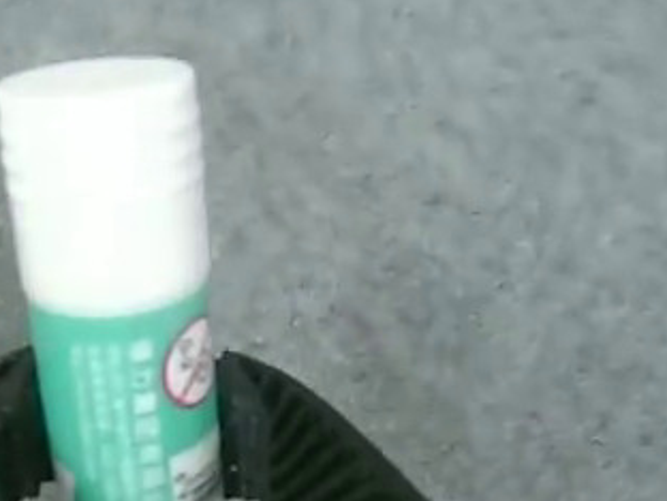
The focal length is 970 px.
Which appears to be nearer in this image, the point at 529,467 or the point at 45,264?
the point at 45,264

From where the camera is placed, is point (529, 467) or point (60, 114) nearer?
point (60, 114)

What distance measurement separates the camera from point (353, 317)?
0.271 m

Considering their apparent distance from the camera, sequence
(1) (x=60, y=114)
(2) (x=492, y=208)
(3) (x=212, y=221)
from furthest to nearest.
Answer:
1. (2) (x=492, y=208)
2. (3) (x=212, y=221)
3. (1) (x=60, y=114)

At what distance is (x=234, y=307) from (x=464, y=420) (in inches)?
2.95

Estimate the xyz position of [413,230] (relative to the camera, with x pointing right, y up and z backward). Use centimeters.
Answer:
(2.2, 0.6, -27.8)

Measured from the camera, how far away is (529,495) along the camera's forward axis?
28.9 cm

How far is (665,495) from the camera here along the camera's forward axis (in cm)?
30.5

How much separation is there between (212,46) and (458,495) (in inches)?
5.61

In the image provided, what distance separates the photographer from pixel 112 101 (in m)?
0.104

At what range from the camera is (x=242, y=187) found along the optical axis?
26.0 cm

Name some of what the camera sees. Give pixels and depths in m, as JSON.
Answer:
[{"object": "glue stick", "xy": [107, 225], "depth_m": 0.108}]

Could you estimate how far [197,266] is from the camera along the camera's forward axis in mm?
117

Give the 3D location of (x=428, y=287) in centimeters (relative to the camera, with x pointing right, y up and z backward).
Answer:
(2.6, -1.1, -27.9)

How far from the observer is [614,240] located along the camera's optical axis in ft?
0.987

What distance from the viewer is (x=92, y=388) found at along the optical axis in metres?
0.114

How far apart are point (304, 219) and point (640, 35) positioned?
0.119m
